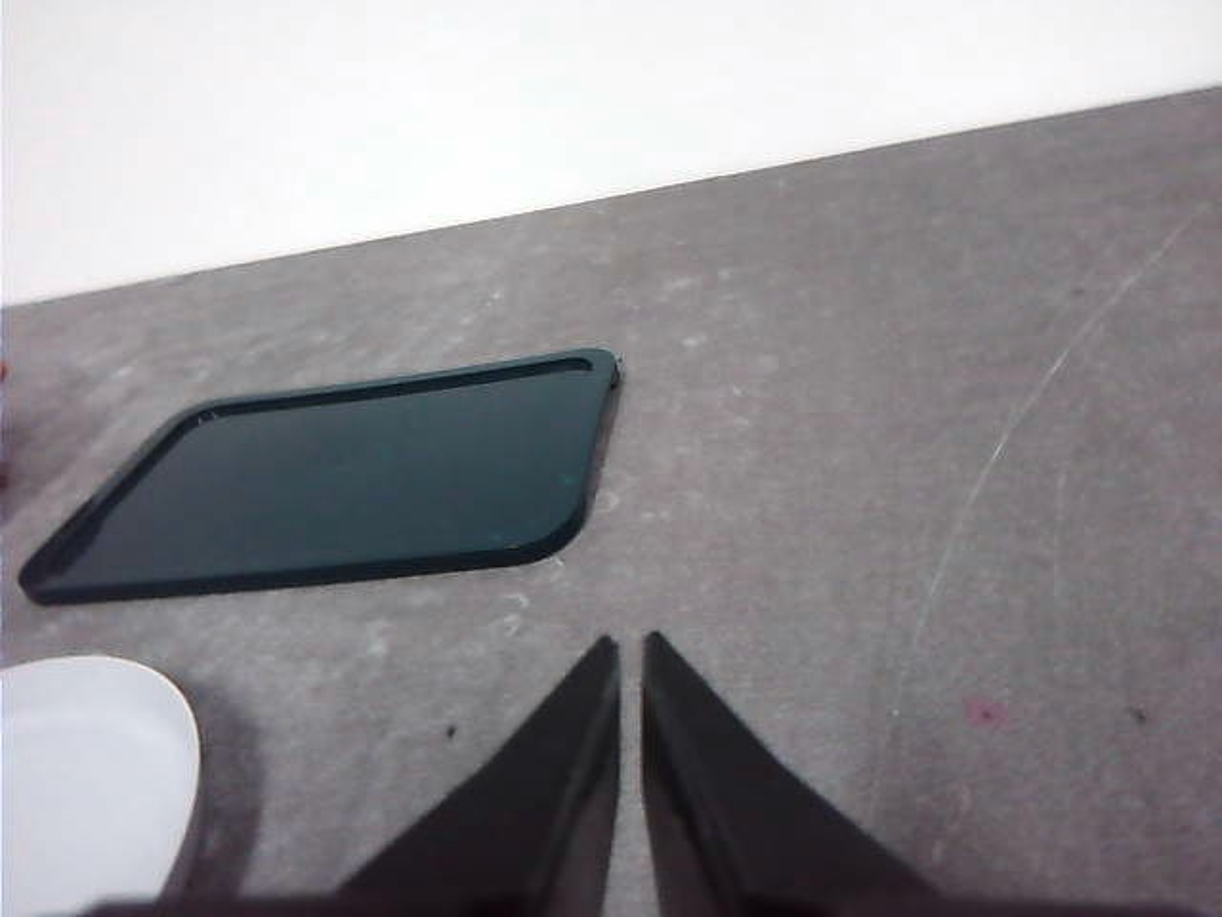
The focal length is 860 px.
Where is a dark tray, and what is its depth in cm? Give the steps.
Location: (344, 478)
Edge pixels: (59, 526), (604, 449)
Size in the image = sqrt((604 - 59)**2 + (526 - 449)**2) = 550 px
Physical size ~ 27.1 cm
Distance from the camera = focal length * physical size / size in the image = 860 * 27.1 / 550 = 42.4 cm
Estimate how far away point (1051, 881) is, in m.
0.198
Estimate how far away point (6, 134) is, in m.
0.734
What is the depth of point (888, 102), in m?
0.654
